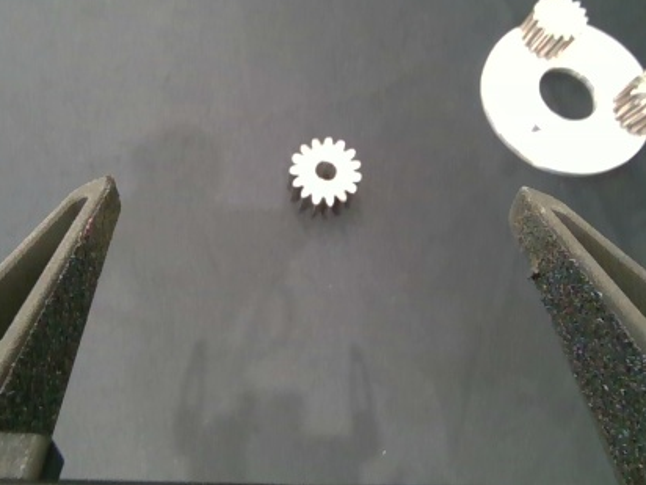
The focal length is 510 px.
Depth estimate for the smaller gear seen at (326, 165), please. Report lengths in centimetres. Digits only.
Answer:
36.7
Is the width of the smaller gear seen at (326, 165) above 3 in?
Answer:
no
